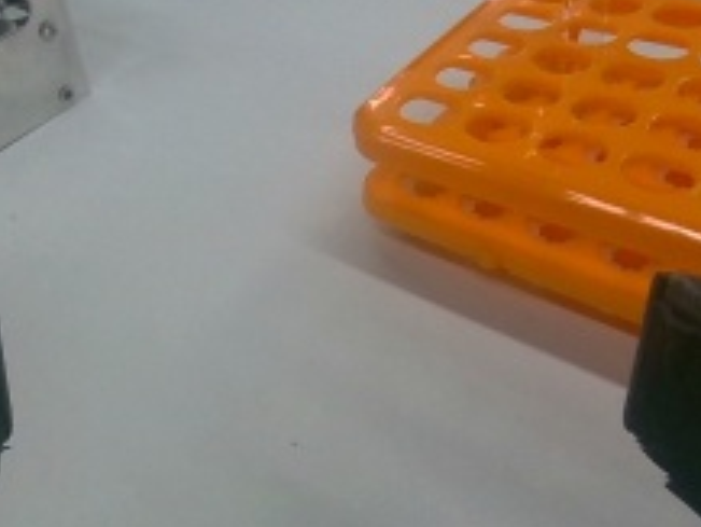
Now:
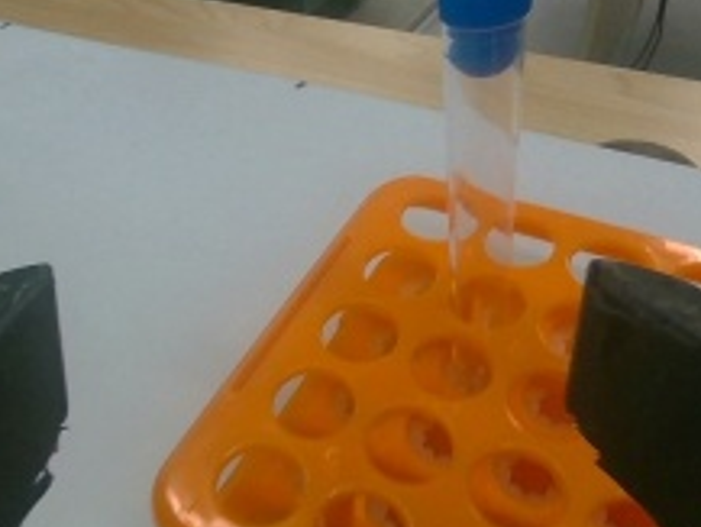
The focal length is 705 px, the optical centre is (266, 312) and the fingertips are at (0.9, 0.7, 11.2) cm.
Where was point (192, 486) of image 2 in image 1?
[384, 112]
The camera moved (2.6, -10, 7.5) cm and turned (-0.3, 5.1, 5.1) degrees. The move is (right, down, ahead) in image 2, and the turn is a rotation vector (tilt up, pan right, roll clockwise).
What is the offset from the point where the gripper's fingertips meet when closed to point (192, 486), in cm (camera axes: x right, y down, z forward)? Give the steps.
Match in image 1: (384, 112)
Lens distortion: small
Corrected for the turn = (384, 112) rotated by (0.3, -5.1, -5.1) degrees = (302, 103)
Shift in y = 103 - 486 = -383 px
Pixels from centre = 103 - 312 = -209 px
Depth = (focal length * move down - pixels from centre * move ahead) / shift = (705 * (-10) - (-209) * 7.5) / (-383) = (-7050 - (-1567.5)) / (-383) = -5482.5 / (-383) = 14.3 cm
Right of the camera = (x - centre x) * depth / focal length = (192 - 266) * 14.3 / 705 = -1.5 cm
Down from the camera = (y - centre y) * depth / focal length = (486 - 312) * 14.3 / 705 = 3.5 cm
From the fingertips = (right, down, depth) - fingertips = (-1.5, 3.5, 14.3) - (0.9, 0.7, 11.2) = (-2.4, 2.8, 3.1) cm
Is that point where the fingertips would close? no
